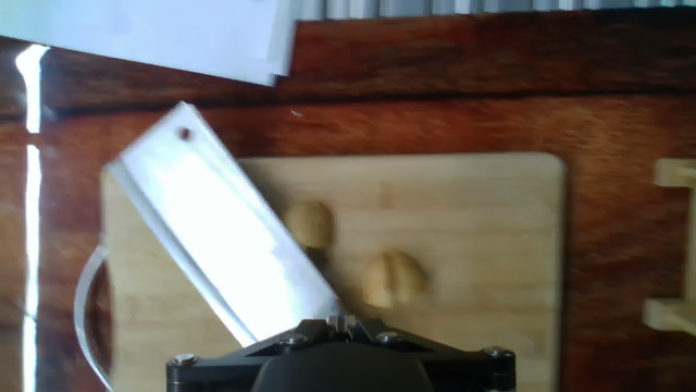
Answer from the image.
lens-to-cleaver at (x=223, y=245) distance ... 35.0 centimeters
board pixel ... (x=479, y=249)
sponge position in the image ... sponge not found
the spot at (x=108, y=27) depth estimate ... 36.1 centimeters
